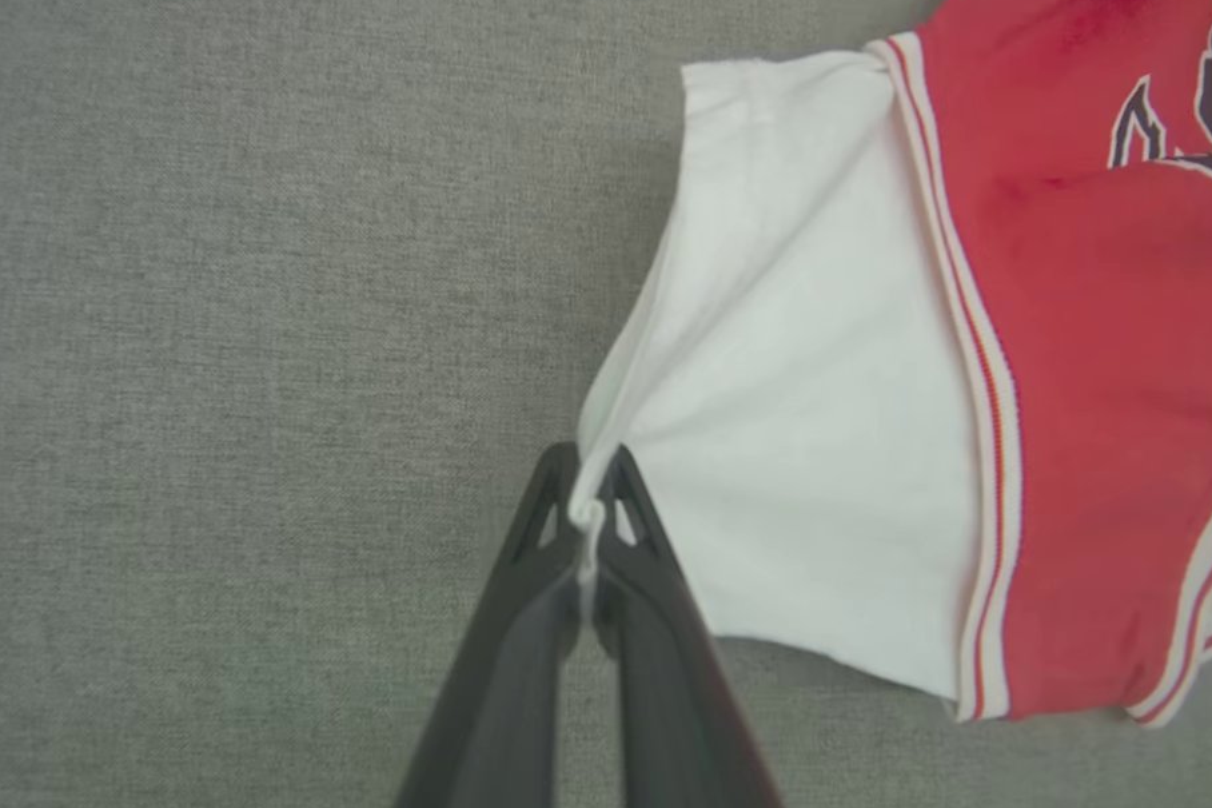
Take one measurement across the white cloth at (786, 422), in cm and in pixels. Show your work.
Real span: about 14.6 cm
Edge pixels: (756, 637), (838, 52)
Apparent span = sqrt((838 - 756)^2 + (637 - 52)^2) = 591 px
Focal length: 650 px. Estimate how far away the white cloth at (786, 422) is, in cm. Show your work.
Distance = focal length * real span / apparent span = 650 * 14.6 / 591 = 16.1 cm
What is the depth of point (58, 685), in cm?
14.3
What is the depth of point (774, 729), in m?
0.17
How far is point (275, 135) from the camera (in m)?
0.16
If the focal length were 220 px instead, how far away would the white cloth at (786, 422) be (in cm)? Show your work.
Distance = focal length * real span / apparent span = 220 * 14.6 / 591 = 5.4 cm
